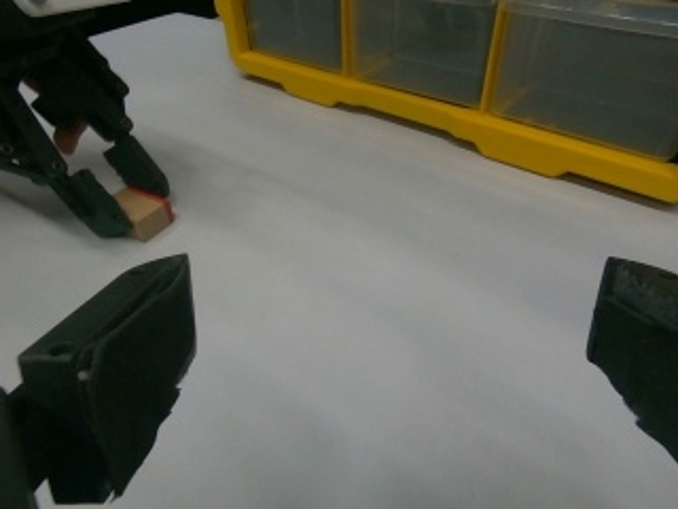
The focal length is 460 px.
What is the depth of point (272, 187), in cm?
30.2
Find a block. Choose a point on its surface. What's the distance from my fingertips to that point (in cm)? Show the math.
Where the fingertips would meet: at (381, 281), depth ≈ 11.2 cm
Block: at (147, 215), depth ≈ 25.6 cm
Forward = object depth - fingertip depth = 25.6 - 11.2 = 14.4 cm
Right of the fingertips ≈ -11.9 cm
Down from the fingertips ≈ -2.8 cm
Total distance = √(forward² + right² + down²) = √(14.4² + (-11.9)² + (-2.8)²) = 18.9 cm
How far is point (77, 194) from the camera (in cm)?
24.0
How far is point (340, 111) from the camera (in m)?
0.390
